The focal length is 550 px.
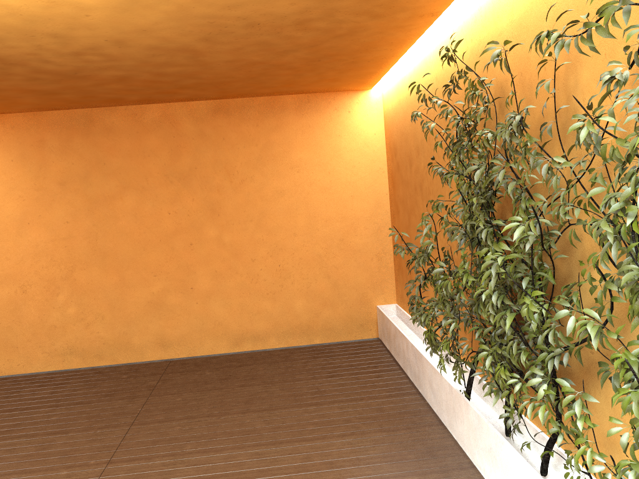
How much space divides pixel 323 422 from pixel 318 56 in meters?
3.05

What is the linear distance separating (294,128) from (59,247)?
3055 mm

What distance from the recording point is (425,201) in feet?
16.7

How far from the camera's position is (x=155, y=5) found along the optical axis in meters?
3.23

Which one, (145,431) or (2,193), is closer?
(145,431)

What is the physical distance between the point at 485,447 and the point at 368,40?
308cm

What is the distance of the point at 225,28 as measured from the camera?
148 inches

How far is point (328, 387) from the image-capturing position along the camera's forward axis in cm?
519

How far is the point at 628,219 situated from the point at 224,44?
3.23 m

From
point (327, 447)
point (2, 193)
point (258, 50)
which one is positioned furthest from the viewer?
point (2, 193)

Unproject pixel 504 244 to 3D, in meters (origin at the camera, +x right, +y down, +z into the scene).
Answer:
(0.82, 0.02, 2.46)

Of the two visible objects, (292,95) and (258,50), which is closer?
(258,50)

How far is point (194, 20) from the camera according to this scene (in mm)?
3555

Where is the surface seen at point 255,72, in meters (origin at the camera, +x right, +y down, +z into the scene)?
(-0.60, -1.56, 5.16)

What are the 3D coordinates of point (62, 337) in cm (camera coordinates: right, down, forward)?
(-302, 115, 649)

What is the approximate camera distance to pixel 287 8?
11.4ft

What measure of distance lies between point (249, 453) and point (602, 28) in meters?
3.45

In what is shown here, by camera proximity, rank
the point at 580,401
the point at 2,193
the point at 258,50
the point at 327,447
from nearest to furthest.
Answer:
the point at 580,401
the point at 327,447
the point at 258,50
the point at 2,193

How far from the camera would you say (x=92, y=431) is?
4.61 metres

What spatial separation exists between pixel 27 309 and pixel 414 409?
4620 millimetres

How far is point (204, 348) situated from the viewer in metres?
6.65

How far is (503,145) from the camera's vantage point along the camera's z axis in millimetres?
2509
